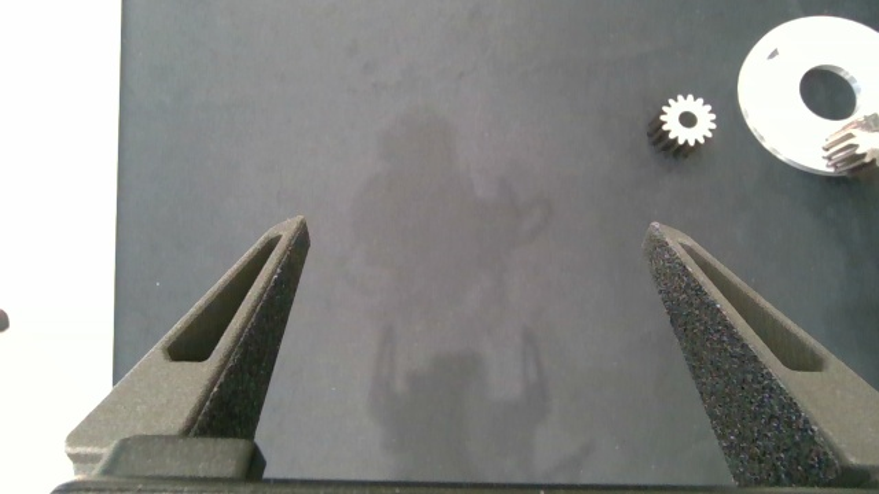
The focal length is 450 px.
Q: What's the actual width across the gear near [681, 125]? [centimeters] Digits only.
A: 4.0
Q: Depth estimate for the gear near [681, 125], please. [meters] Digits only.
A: 0.348
